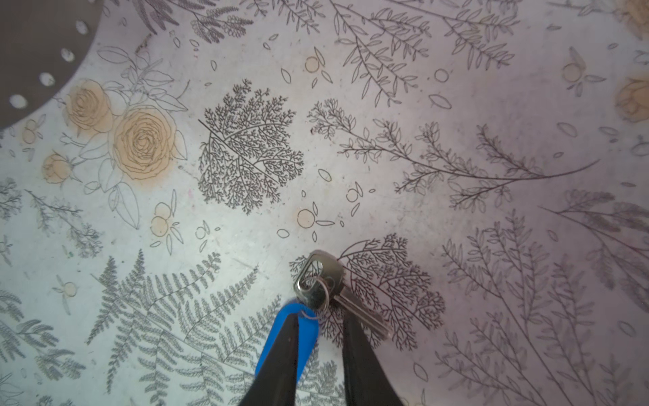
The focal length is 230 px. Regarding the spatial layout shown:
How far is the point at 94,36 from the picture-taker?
129 millimetres

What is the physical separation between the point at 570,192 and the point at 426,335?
0.09m

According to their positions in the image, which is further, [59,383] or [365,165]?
[59,383]

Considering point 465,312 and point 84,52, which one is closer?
point 465,312

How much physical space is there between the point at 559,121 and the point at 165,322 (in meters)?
0.21

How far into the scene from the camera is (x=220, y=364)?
0.394 ft

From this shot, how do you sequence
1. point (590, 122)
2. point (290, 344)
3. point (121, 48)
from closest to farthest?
point (290, 344), point (590, 122), point (121, 48)

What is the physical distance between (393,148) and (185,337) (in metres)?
0.14

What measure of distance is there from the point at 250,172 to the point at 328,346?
9.1 cm

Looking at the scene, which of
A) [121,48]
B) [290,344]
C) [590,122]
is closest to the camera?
[290,344]

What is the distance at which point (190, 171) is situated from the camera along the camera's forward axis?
12.2 cm

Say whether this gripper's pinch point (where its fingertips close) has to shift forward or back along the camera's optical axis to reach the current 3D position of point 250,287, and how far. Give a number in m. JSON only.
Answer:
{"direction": "forward", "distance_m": 0.024}

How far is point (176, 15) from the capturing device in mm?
123

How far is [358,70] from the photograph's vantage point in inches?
4.39

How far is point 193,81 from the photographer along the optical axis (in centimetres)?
12.1

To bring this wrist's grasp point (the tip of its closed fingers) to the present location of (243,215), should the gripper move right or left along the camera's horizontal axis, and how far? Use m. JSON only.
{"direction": "left", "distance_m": 0.039}

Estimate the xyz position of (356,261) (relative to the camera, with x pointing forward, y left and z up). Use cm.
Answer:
(11.2, -1.7, -2.9)

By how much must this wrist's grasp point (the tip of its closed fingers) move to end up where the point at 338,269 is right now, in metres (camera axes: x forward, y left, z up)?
(0.019, -0.010, 0.017)

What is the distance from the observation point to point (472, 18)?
0.11 meters

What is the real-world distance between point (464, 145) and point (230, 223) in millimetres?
121

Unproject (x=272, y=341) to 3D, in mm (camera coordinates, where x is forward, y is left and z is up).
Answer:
(113, 24, -67)

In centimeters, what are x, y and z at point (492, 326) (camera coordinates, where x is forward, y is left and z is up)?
(10.5, -7.9, -5.6)

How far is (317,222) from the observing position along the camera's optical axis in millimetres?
114

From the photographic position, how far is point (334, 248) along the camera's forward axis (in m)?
0.11

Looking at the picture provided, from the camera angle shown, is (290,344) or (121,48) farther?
(121,48)

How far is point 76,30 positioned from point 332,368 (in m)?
0.22

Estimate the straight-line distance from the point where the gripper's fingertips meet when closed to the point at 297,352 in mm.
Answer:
12
